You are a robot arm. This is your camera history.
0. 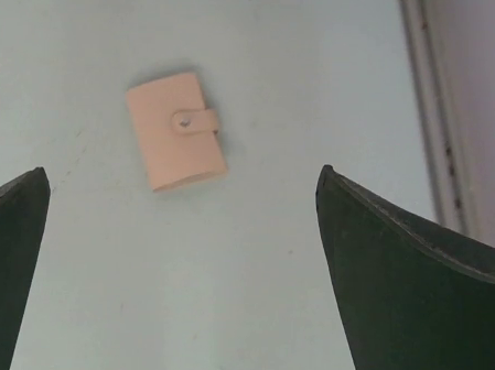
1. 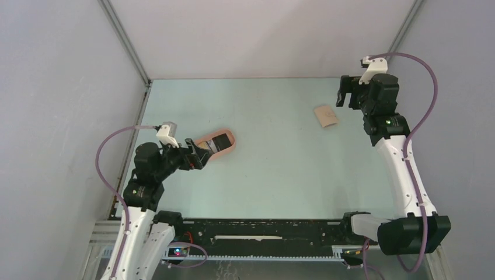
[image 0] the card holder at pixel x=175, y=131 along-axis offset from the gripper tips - 202mm
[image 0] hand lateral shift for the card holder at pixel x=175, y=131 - left: 8mm
